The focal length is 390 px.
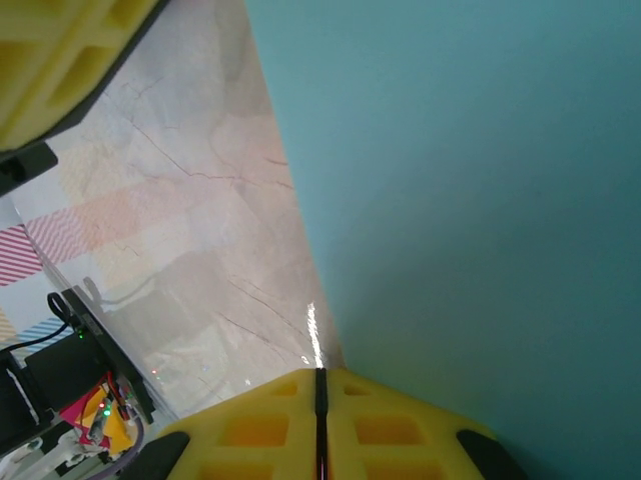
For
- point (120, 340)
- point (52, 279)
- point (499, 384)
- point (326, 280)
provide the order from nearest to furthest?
point (499, 384) < point (326, 280) < point (120, 340) < point (52, 279)

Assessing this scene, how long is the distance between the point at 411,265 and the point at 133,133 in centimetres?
9.8

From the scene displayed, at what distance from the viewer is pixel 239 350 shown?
13.2 cm

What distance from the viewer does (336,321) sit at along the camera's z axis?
8.2 cm

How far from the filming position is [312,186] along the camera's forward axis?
0.227 feet

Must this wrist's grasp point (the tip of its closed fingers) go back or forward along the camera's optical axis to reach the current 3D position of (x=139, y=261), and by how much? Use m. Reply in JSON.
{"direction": "forward", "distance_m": 0.084}

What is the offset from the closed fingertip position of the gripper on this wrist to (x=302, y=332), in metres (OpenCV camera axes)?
(-0.005, -0.013, 0.002)

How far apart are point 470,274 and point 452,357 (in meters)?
0.017

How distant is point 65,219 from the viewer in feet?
0.914

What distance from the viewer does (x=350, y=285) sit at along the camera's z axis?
0.241ft

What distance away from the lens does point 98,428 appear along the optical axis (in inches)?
15.61

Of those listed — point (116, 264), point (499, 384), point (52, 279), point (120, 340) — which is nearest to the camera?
point (499, 384)

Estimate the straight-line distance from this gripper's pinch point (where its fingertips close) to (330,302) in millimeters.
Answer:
26

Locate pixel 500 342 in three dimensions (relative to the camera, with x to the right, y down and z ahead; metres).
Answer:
(0.026, 0.014, 0.055)

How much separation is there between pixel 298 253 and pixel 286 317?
0.90 inches

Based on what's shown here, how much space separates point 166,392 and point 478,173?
28.7 centimetres

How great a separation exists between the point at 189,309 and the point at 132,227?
43 mm

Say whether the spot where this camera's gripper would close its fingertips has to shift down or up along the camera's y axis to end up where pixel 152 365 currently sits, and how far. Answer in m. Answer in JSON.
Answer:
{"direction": "down", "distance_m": 0.051}

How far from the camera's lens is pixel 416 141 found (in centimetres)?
5.1

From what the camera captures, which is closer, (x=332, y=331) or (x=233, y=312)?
(x=332, y=331)

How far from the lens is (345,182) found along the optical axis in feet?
0.207

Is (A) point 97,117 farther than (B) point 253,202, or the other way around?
(A) point 97,117

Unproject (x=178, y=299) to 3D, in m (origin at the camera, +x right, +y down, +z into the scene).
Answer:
(-0.055, 0.023, 0.159)

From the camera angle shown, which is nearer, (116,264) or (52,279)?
(116,264)

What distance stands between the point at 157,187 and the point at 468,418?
105 millimetres

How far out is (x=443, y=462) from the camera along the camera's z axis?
55 mm

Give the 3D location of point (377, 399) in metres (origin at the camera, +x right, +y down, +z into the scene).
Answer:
(0.011, 0.030, 0.073)
